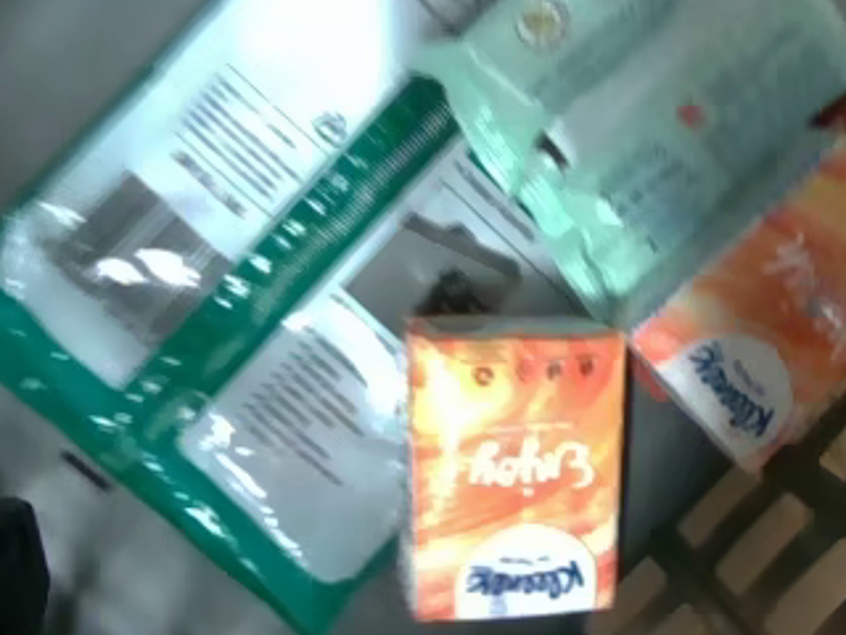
How far forward, along the gripper's axis, is the orange tissue pack at x=519, y=379 from the tips of the jaws? 9.9 cm
How far forward, along the gripper's axis, is the pale green packet at x=654, y=59 from the tips of the jaws? 13.8 cm
Give me the side offset to the pale green packet at x=654, y=59, measured from the fingertips. Right by 5.2 cm
